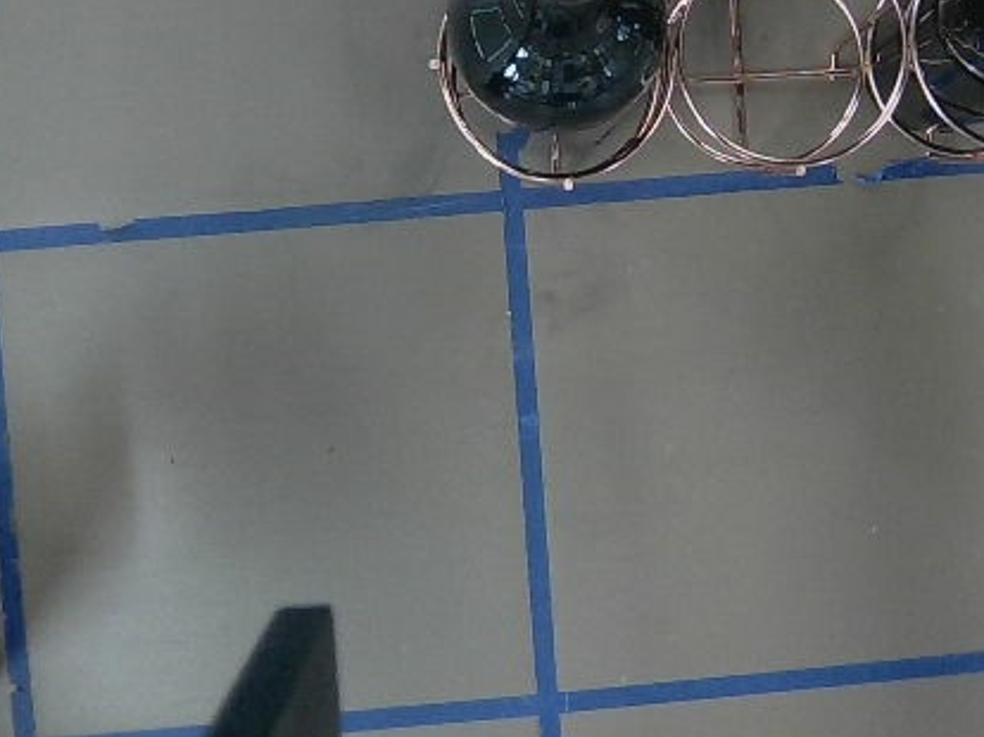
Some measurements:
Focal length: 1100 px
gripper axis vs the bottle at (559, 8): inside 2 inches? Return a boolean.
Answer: False
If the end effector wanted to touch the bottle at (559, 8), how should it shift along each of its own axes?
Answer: Left by 0.7 inches, up by 4.0 inches and forward by 5.3 inches
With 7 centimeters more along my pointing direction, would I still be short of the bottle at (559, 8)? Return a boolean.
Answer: True
